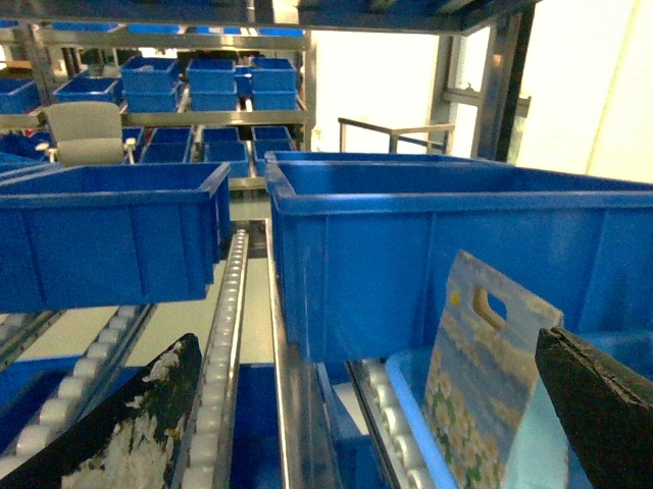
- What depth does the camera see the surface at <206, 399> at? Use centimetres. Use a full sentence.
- From the lens, the surface at <206, 399> is about 40.2 centimeters away.
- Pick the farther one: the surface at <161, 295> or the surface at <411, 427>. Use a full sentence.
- Of the surface at <161, 295> and the surface at <411, 427>, the more remote from the camera is the surface at <161, 295>.
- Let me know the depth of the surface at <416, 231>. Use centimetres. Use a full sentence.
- The depth of the surface at <416, 231> is 38.1 centimeters.
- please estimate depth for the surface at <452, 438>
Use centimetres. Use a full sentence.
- Looking through the camera, the surface at <452, 438> is about 30.6 centimeters away.
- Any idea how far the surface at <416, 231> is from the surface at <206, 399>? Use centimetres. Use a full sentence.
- Measured point to point, the surface at <416, 231> and the surface at <206, 399> are 26.2 centimeters apart.
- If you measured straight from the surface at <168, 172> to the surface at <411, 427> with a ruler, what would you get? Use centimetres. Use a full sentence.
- A straight line from the surface at <168, 172> to the surface at <411, 427> would be 81.8 centimeters long.
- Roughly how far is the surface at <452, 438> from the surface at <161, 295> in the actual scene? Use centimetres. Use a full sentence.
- The surface at <161, 295> lies at a distance from the surface at <452, 438> of about 46.7 centimeters.
